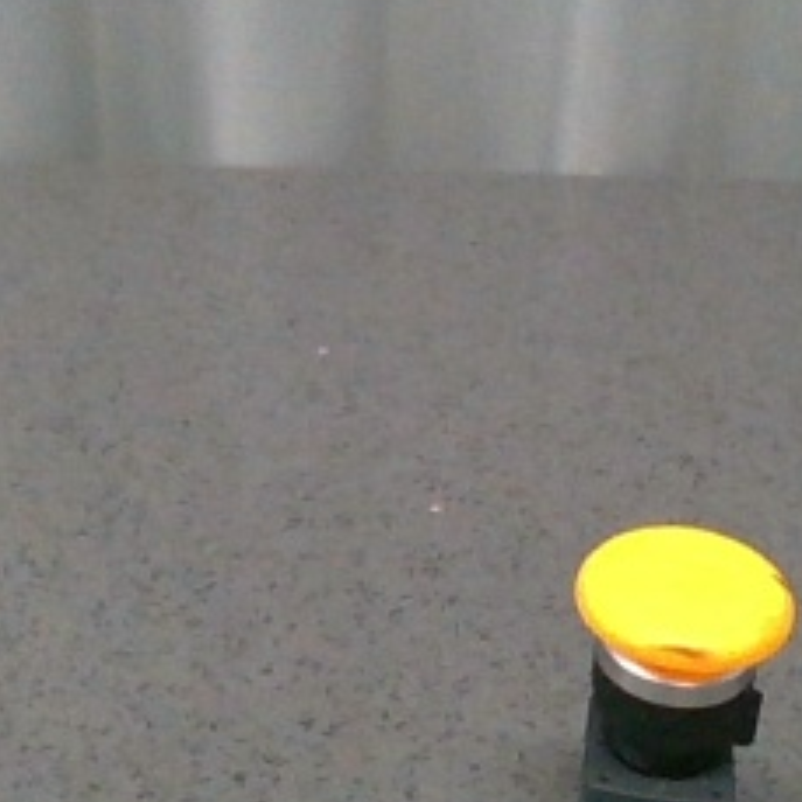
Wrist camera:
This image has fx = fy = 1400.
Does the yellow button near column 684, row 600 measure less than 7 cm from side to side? yep
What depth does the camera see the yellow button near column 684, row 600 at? 0.248 m
